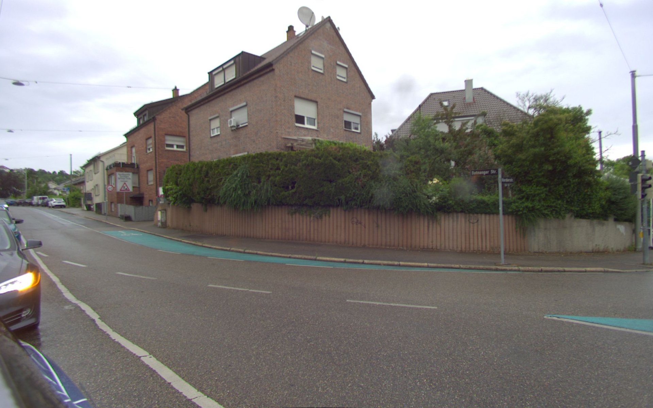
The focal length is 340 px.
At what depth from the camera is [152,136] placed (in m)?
30.1

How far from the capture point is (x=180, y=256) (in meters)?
11.8

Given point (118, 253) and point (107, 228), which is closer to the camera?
point (118, 253)

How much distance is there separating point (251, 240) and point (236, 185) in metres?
2.58

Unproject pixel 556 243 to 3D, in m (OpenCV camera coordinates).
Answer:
(10.09, 1.68, 14.57)

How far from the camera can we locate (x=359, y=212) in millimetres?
14570

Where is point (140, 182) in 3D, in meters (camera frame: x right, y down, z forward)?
(-17.55, -1.96, 33.00)

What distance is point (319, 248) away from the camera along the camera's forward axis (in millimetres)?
13809

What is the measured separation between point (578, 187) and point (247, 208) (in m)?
14.4

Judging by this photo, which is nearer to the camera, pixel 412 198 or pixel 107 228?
pixel 412 198

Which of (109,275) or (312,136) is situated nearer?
(109,275)

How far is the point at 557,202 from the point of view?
1420 centimetres

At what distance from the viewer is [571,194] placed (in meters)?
14.3

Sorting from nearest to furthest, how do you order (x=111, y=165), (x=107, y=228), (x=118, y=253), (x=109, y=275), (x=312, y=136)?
1. (x=109, y=275)
2. (x=118, y=253)
3. (x=312, y=136)
4. (x=107, y=228)
5. (x=111, y=165)

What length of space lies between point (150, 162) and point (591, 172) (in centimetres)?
3151

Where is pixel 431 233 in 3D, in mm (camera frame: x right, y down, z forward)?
(4605, 1226, 14208)

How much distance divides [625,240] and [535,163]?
7366 mm

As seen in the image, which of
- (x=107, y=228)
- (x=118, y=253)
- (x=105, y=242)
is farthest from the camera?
(x=107, y=228)

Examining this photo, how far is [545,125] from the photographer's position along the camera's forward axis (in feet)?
41.9

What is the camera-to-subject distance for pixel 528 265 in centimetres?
1041

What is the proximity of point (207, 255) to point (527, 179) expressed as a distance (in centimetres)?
1310

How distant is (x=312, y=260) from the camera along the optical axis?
11.2 m

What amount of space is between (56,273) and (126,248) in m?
5.44
